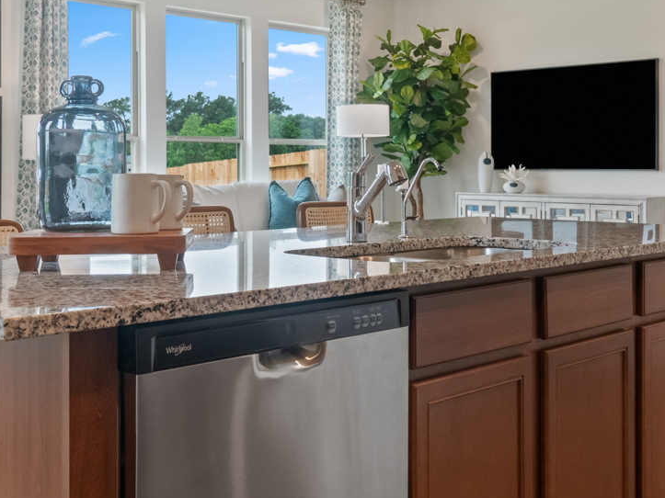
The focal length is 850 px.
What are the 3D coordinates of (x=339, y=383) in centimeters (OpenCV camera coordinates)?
(1, 23, 144)

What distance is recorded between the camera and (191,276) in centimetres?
145

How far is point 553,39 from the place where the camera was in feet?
22.5

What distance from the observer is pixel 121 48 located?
610 centimetres

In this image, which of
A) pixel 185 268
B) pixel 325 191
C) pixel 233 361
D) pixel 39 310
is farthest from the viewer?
pixel 325 191

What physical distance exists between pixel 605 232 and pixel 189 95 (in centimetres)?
453

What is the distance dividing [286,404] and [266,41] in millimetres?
5884

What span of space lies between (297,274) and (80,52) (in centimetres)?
493

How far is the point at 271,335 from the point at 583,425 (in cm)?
102

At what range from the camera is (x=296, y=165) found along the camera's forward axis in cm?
730

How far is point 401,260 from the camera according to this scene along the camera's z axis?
1.79 m

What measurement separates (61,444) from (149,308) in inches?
8.7

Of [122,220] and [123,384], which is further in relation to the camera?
[122,220]

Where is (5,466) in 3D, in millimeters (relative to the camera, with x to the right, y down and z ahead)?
(-481, 319, 1251)

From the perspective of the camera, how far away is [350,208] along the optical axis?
7.52ft

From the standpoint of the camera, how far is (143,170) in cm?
611

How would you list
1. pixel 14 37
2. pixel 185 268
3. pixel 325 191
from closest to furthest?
1. pixel 185 268
2. pixel 14 37
3. pixel 325 191

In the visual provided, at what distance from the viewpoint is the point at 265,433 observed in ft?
4.32

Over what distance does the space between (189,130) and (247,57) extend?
2.66 feet

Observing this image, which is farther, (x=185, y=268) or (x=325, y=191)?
(x=325, y=191)

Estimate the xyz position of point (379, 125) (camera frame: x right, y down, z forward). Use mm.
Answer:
(361, -955, 6543)

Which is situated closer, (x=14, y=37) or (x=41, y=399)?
(x=41, y=399)

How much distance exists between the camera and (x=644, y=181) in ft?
21.4
